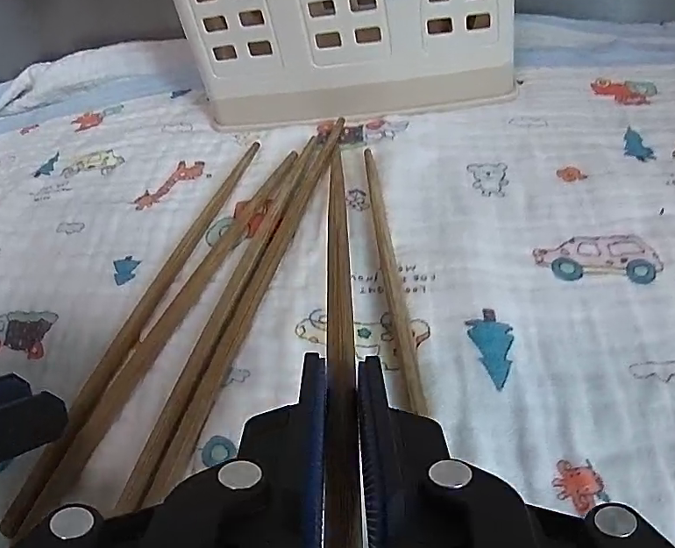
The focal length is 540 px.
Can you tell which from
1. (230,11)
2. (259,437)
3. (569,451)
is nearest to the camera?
(259,437)

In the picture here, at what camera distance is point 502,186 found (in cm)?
24.7

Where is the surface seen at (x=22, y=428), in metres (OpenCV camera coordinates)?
(-0.106, 0.054, 0.155)

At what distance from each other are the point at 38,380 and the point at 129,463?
0.224 ft

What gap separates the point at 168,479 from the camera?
171 mm

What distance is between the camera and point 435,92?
0.294 metres

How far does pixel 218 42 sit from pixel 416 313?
0.626ft

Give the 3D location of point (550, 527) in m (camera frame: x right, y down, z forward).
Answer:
(0.033, 0.040, 0.073)

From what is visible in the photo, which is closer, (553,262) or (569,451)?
(569,451)

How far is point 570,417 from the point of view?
165mm

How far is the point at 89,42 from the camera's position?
1.332 feet

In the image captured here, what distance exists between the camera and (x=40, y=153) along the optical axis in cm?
35.2

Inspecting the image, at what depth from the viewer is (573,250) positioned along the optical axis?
213 millimetres

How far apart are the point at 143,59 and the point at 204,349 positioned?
29.3cm

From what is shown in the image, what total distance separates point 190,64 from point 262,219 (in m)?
0.204

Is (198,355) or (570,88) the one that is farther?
(570,88)

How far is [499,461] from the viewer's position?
6.29 inches
